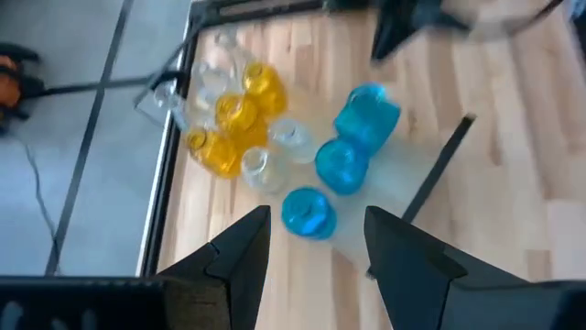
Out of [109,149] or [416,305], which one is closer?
[416,305]

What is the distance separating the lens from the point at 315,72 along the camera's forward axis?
0.594 metres

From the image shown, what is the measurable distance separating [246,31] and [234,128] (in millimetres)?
343

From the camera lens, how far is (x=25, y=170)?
6.260 ft

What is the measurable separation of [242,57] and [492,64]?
432mm

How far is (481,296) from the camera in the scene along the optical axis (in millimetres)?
51

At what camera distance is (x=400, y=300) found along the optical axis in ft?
0.263

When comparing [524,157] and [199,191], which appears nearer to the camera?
[524,157]

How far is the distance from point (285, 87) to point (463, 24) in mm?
318

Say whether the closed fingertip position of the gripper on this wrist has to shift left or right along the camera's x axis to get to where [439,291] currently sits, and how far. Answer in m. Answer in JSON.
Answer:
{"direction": "right", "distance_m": 0.021}

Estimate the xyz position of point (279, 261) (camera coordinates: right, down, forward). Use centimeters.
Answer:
(-2.5, 15.6, 49.1)

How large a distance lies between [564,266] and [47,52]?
3127mm

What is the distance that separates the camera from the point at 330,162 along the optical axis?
0.388 meters

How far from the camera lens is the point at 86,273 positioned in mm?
1556

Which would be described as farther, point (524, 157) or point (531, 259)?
point (524, 157)

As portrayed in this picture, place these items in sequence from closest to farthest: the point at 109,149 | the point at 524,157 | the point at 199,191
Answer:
1. the point at 524,157
2. the point at 199,191
3. the point at 109,149

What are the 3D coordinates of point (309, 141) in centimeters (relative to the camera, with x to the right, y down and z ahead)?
(2.3, -4.0, 45.6)

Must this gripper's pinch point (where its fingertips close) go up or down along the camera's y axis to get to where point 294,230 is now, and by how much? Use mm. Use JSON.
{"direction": "down", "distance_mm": 61}

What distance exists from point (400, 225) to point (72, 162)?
225.2cm

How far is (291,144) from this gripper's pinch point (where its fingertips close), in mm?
323

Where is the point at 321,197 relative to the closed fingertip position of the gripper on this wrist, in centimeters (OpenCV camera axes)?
(2.3, 1.8, 25.9)

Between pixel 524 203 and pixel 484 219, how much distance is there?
0.197 feet

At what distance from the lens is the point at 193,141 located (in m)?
0.428

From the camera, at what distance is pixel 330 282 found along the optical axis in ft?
1.515

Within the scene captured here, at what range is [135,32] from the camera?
6.933 ft

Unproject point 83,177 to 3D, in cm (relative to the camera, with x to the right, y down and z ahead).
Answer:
(-127.7, 5.9, 177.6)

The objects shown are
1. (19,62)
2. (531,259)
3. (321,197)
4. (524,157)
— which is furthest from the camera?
(19,62)
